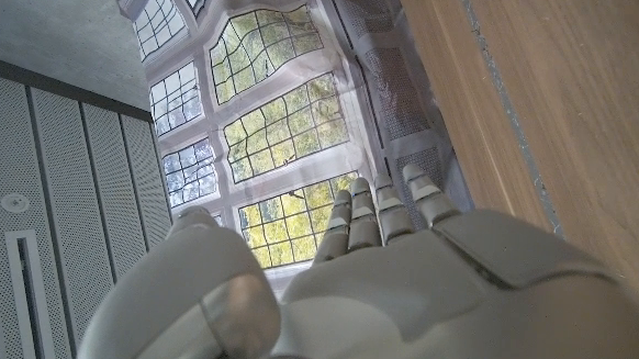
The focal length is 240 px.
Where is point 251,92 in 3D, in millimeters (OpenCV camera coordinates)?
(-181, -212, 667)

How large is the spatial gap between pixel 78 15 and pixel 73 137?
530 millimetres

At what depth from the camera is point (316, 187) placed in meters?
0.592

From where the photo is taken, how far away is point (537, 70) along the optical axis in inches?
9.67

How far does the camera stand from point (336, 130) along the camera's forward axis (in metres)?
0.577

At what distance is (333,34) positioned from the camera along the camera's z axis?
624mm

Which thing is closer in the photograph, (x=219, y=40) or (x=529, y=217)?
(x=529, y=217)

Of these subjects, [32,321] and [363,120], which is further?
[32,321]

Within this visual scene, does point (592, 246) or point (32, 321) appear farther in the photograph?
point (32, 321)

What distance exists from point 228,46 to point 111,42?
34.44 inches

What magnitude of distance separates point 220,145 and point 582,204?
0.735 metres

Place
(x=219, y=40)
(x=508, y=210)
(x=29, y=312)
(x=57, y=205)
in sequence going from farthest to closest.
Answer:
(x=57, y=205)
(x=29, y=312)
(x=219, y=40)
(x=508, y=210)

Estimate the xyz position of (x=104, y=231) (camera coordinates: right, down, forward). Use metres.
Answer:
(-1.075, 0.240, 1.220)

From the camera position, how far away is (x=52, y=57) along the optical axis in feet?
3.734

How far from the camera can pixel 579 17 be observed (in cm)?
18.9

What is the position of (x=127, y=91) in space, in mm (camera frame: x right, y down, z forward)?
(-1142, -478, 1488)

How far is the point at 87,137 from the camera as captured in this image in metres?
1.284

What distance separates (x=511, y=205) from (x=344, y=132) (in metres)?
0.340

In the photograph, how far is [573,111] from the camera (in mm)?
217

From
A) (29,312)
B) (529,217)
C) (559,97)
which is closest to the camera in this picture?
(559,97)

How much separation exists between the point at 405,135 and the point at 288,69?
0.319 metres

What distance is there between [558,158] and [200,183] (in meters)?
0.771

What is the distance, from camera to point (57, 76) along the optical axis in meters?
1.230
